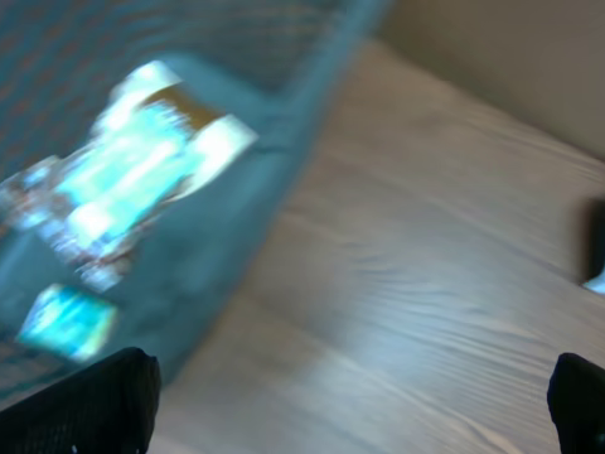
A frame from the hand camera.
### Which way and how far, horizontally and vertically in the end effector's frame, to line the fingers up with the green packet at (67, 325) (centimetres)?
27.1 left, then 18.5 down

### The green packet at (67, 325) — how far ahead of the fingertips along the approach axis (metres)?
0.238

